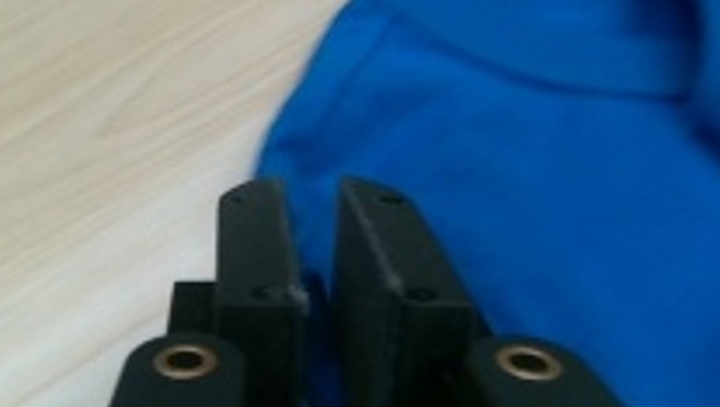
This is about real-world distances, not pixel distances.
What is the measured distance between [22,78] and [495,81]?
12.0 centimetres

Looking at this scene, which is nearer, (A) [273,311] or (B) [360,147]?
(A) [273,311]

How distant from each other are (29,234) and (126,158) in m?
0.029

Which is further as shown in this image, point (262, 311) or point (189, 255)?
point (189, 255)

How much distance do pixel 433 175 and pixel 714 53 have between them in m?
0.067

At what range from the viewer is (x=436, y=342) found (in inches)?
3.09

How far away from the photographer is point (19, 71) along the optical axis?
0.627ft

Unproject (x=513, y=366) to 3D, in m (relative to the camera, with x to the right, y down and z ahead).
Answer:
(0.014, 0.015, 0.074)

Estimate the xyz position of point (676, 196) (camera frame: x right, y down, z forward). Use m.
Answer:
(0.065, -0.002, 0.169)

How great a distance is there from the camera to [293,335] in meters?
0.077

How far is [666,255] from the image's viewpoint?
0.158 m

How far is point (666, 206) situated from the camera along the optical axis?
167mm

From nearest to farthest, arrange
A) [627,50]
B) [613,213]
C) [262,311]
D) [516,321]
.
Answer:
[262,311] < [516,321] < [613,213] < [627,50]

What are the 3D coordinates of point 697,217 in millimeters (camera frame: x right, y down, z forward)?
(68, 3, 167)

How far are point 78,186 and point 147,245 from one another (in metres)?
0.025

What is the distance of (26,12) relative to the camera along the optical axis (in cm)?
20.2

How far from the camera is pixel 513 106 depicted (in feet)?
0.582

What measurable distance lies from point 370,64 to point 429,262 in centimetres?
9.6

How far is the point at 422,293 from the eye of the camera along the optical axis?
81 millimetres

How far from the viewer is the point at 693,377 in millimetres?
135

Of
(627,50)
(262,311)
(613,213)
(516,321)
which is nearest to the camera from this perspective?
(262,311)

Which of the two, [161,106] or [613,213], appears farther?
[161,106]

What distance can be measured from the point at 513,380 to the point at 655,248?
0.099 metres
